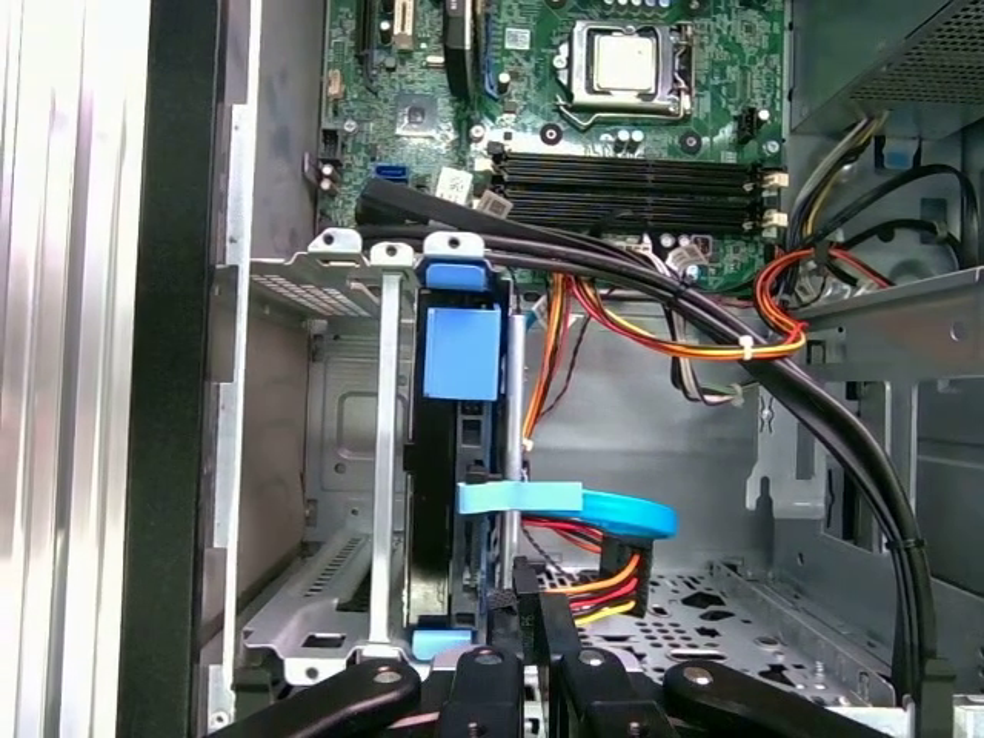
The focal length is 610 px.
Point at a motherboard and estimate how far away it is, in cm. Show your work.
Position in the image: (612, 119)
Edges: (322, 141), (782, 147)
Size in pixels = √((782 − 322)² + (147 − 141)²) = 460 px
Actual size ≈ 24.0 cm
Distance from the camera = focal length × actual size / size in pixels = 610 × 24.0 / 460 = 31.8 cm
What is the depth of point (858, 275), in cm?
30.4
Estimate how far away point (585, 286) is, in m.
0.260
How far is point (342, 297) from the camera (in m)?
0.247
